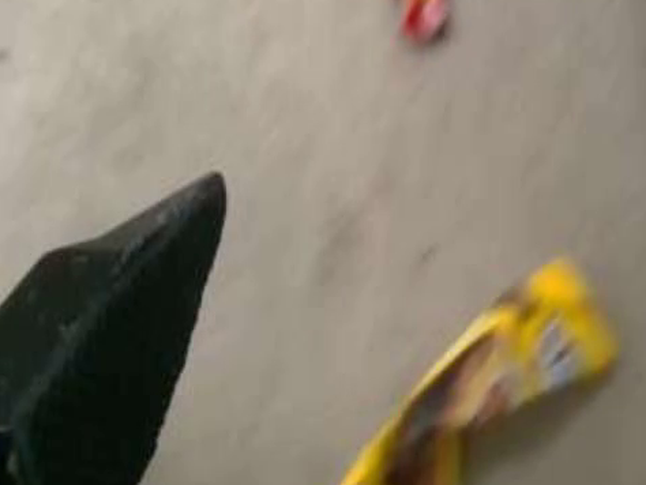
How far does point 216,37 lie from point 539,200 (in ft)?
0.806

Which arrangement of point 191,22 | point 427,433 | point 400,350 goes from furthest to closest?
1. point 191,22
2. point 400,350
3. point 427,433

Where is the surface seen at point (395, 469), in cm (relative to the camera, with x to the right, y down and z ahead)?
(3.1, 7.1, 28.2)

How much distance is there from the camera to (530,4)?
0.397 metres

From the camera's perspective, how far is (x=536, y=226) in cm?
33.0

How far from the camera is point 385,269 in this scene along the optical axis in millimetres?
352

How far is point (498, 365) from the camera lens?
276 millimetres

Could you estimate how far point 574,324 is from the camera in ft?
0.934

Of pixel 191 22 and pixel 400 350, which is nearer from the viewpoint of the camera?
pixel 400 350

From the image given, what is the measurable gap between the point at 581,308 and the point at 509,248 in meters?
0.050

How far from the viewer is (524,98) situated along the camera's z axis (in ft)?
1.205

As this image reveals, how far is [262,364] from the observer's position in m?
0.352

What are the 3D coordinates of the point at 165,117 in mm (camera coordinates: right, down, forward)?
(-99, -61, 452)

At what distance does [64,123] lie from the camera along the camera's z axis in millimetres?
476

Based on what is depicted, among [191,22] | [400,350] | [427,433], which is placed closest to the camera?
[427,433]

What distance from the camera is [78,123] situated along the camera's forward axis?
47.2cm

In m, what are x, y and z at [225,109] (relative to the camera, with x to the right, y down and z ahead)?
(-0.060, -0.064, 0.440)

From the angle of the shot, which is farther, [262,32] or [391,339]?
[262,32]

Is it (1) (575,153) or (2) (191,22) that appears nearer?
(1) (575,153)

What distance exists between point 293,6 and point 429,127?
5.32 inches

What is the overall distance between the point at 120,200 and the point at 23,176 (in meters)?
0.075

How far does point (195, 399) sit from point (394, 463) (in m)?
0.117

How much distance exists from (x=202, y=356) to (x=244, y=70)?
0.156 m
